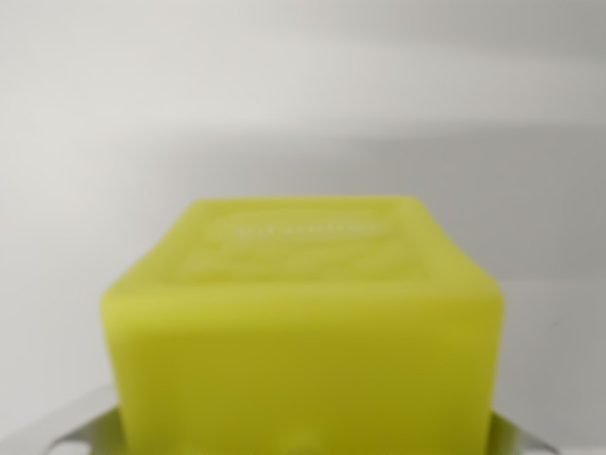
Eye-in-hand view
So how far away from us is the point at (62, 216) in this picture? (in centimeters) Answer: 18.5 centimeters
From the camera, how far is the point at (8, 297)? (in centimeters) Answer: 19.6 centimeters
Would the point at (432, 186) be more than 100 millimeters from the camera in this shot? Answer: Yes
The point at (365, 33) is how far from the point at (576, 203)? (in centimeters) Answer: 10.1 centimeters
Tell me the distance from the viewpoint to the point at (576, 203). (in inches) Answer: 7.2 inches
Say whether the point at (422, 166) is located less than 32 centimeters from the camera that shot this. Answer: Yes
